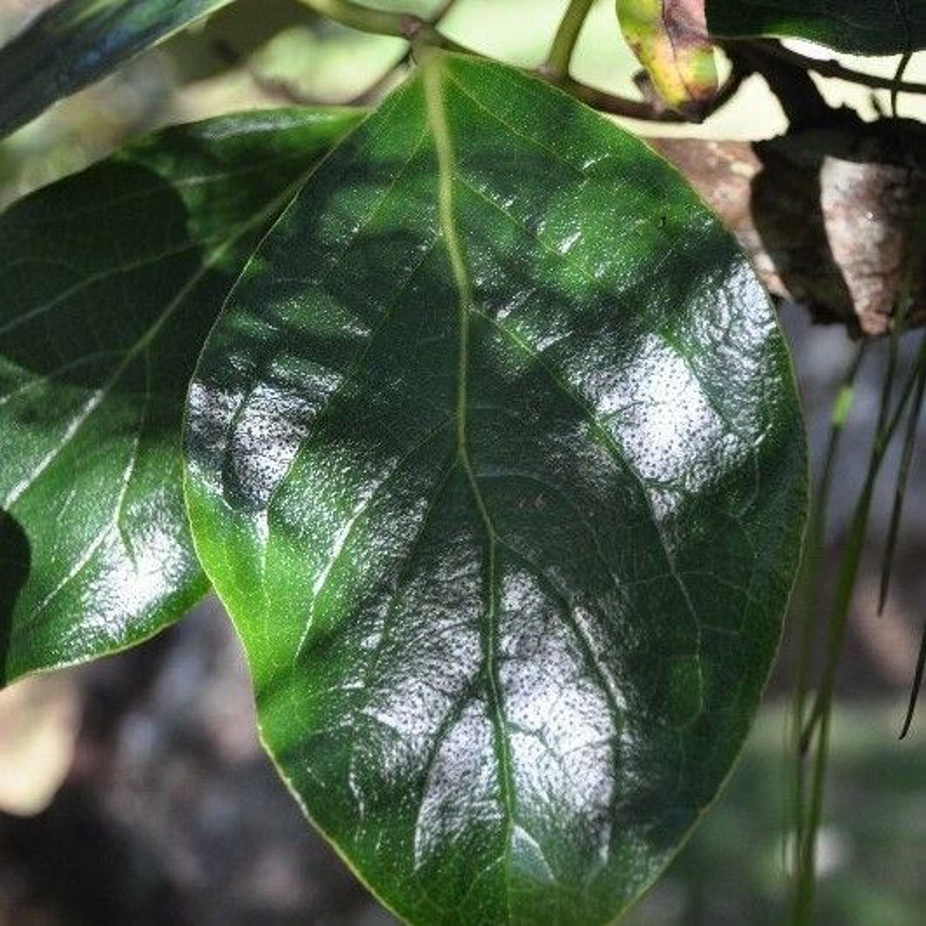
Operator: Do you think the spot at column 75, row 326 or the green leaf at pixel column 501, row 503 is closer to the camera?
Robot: the green leaf at pixel column 501, row 503
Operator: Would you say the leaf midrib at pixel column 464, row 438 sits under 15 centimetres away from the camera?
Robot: no
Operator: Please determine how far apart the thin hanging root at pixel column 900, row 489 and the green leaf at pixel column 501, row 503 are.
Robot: around 6.3 centimetres
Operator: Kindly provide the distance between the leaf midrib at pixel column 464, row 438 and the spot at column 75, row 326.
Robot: around 7.4 centimetres
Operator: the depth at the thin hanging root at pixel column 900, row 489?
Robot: around 31.8 centimetres
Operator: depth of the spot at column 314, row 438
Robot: around 29.1 centimetres
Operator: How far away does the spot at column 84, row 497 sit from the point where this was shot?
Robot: around 32.7 centimetres
